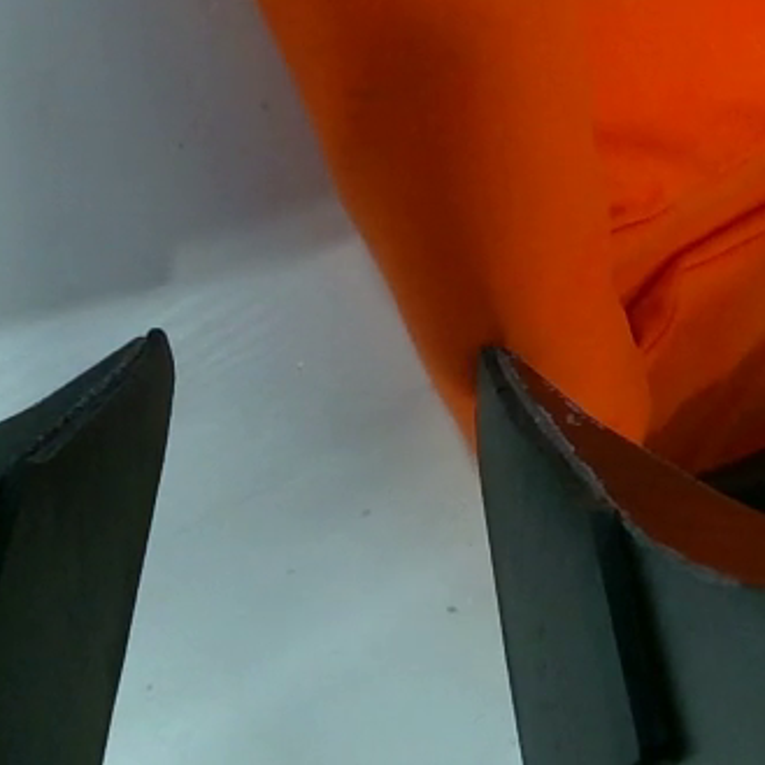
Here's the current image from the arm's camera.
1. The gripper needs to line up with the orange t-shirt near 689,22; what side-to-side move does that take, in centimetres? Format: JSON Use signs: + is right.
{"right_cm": 6.7}
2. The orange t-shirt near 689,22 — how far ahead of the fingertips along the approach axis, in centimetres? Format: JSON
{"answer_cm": 6.0}
